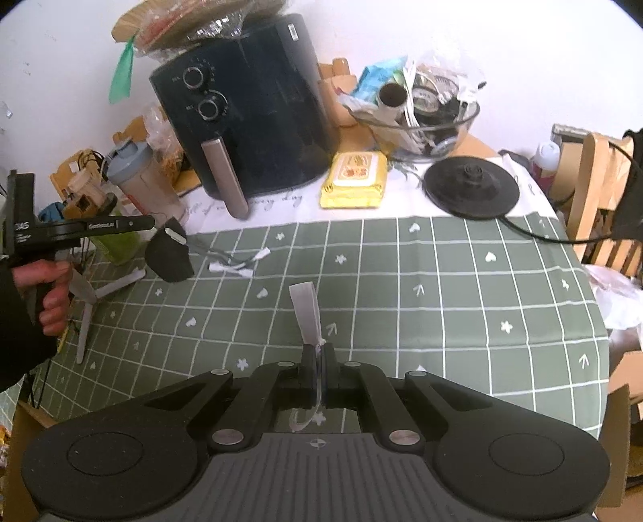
> The black face mask would fall on which page of a book spread, right or left, if the image is printed mirrored? Answer in JSON.
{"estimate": "right"}
> As a shutter curtain closes across the frame starting from the right, which is hidden last, the shaker bottle at column 141, row 181 or the yellow wipes pack? Answer in JSON.
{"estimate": "the shaker bottle"}
> Putting the shaker bottle at column 141, row 181 into the spot the yellow wipes pack currently occupies means moving it which way in the image, right or left? Answer in JSON.
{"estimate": "right"}
> If the white strip were perfectly sharp in this shot, would any blur on the shaker bottle at column 141, row 181 come from it being behind the focus or in front of the focus? Answer in JSON.
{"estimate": "behind the focus"}
> Which statement about distance from the camera is true: the black face mask is nearer or the white strip is nearer? Answer in JSON.
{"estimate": "the white strip is nearer"}
